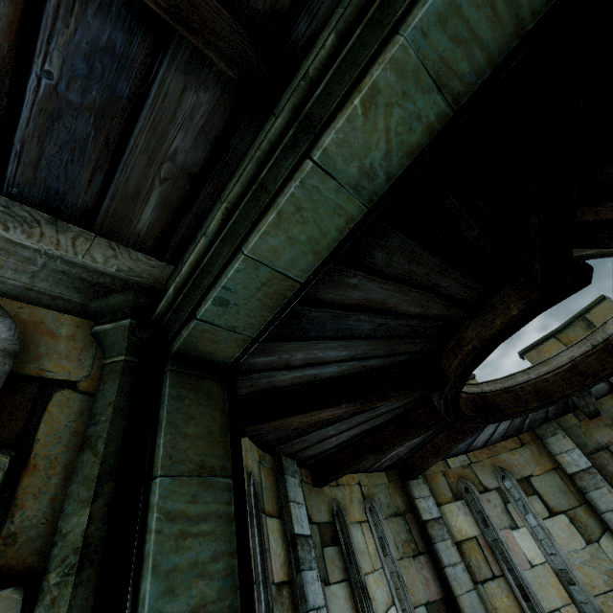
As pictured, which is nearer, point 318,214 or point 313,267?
point 318,214

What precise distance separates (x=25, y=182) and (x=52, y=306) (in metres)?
0.73

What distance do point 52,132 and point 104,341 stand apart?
3.69 feet

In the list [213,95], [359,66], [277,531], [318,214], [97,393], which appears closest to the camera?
[359,66]

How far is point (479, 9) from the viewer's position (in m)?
1.03

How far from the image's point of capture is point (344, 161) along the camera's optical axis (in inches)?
50.1

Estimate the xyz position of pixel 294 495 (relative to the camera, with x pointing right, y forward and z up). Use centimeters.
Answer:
(-17, 441, -272)

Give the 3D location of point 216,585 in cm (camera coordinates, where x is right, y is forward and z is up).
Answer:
(-36, 122, -111)

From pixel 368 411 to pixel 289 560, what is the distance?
2.05 metres

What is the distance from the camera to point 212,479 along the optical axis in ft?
4.89

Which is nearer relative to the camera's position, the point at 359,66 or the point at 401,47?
the point at 401,47

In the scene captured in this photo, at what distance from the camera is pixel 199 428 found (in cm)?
162

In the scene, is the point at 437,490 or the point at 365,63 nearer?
the point at 365,63

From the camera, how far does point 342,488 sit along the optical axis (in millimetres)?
5812

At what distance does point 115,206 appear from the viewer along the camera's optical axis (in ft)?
6.30

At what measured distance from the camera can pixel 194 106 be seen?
1.67 meters

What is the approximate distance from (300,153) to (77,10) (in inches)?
46.5

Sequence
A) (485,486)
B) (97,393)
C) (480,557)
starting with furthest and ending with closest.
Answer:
(485,486), (480,557), (97,393)

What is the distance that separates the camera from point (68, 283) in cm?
177

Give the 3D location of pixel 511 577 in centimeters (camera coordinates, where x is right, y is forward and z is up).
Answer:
(395, 589, -520)

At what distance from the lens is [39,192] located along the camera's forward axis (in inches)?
69.9

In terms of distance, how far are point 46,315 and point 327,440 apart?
4.03 meters

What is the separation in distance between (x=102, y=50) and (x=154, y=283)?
1.22m
